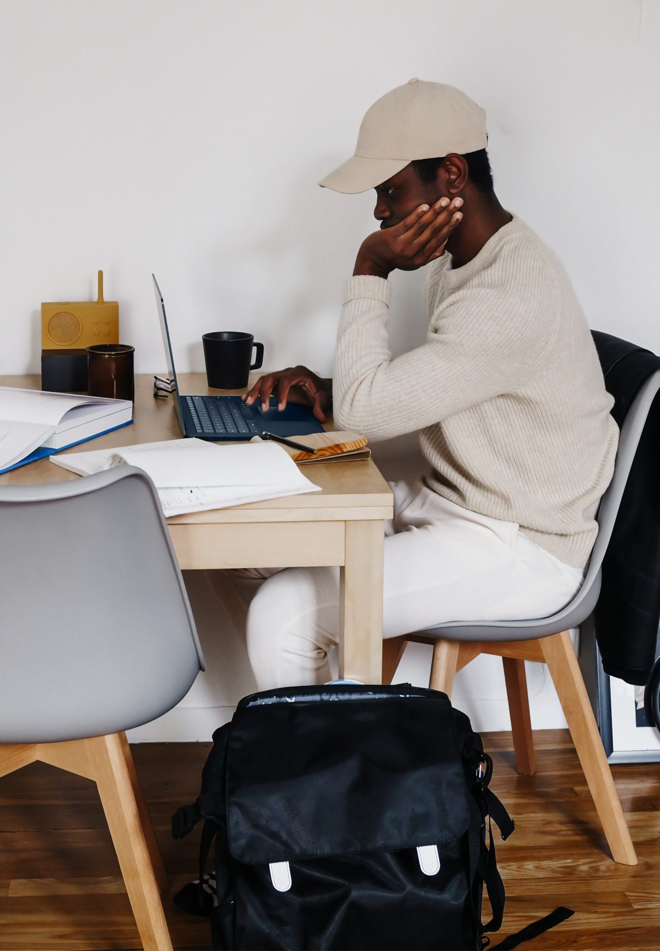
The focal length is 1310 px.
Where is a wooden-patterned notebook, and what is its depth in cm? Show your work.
Location: (330, 447)
Endpoints: (283, 448), (369, 449)
Apparent size = √((369 - 283)² + (449 - 448)²) = 86 px
True size ≈ 12.8 cm
Distance = focal length · true size / apparent size = 1310 · 12.8 / 86 = 195.0 cm
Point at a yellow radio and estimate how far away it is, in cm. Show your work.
Location: (79, 323)
Endpoints: (41, 331), (118, 315)
Apparent size = √((118 - 41)² + (331 - 315)²) = 79 px
True size ≈ 14.2 cm
Distance = focal length · true size / apparent size = 1310 · 14.2 / 79 = 235.5 cm
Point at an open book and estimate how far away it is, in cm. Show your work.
Location: (201, 472)
Endpoints: (50, 460), (318, 489)
Apparent size = √((318 - 50)² + (489 - 460)²) = 270 px
True size ≈ 36.8 cm
Distance = focal length · true size / apparent size = 1310 · 36.8 / 270 = 178.5 cm
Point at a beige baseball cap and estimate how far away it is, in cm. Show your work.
Location: (410, 134)
Endpoints: (318, 184), (473, 102)
Apparent size = √((473 - 318)² + (184 - 102)²) = 175 px
True size ≈ 26.7 cm
Distance = focal length · true size / apparent size = 1310 · 26.7 / 175 = 199.9 cm
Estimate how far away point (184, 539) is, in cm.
179.9
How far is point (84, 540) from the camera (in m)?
1.64
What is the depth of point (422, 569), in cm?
200.1
